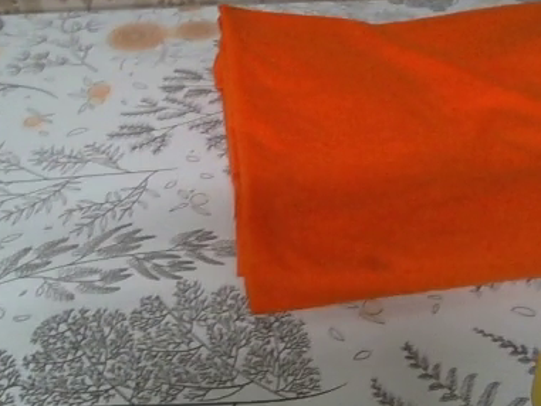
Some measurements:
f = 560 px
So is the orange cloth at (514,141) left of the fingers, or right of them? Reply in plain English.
Relative to the gripper, the orange cloth at (514,141) is on the right.

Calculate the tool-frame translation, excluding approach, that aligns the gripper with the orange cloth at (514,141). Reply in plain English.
Aligning the claw with the orange cloth at (514,141) in the end effector's frame takes 12.5 centimeters right and 3.1 centimeters down.

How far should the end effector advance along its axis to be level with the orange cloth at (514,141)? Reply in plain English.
The along-axis distance from the fingertips to the orange cloth at (514,141) works out to 17.5 centimeters.

